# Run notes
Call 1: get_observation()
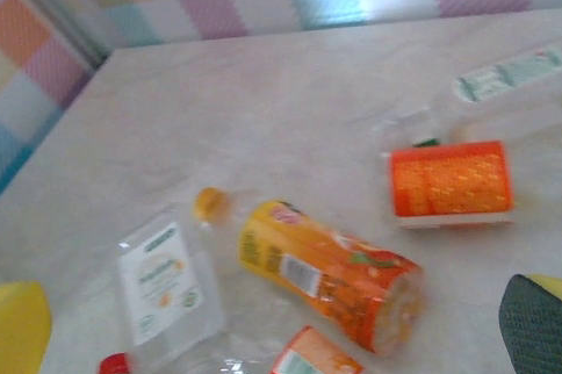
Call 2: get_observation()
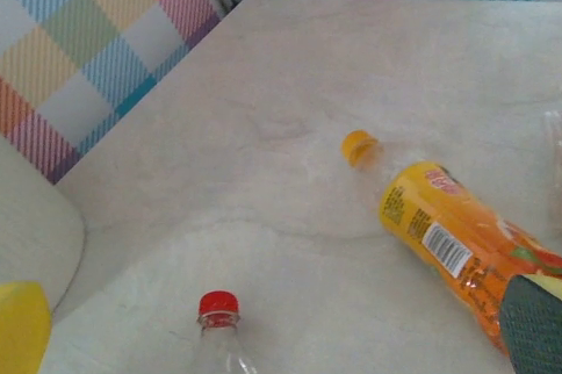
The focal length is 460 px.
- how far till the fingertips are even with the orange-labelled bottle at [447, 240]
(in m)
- 0.154 m
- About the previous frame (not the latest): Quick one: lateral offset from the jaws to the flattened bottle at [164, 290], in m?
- 0.083 m to the left
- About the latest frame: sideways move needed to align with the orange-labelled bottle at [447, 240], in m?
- 0.109 m to the right
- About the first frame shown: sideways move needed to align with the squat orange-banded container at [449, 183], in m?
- 0.119 m to the right
